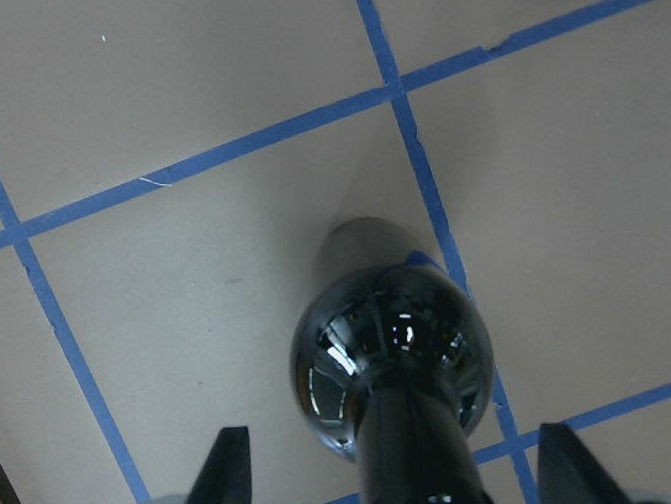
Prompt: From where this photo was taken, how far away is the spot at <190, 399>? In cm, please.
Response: about 36.9 centimeters

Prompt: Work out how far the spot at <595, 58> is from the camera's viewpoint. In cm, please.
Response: about 32.7 centimeters

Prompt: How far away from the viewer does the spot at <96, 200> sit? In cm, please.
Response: about 34.4 centimeters

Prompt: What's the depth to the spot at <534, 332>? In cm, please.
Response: about 35.9 centimeters

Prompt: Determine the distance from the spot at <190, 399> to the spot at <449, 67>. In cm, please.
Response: about 25.9 centimeters

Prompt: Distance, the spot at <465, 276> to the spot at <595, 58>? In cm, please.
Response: about 14.7 centimeters

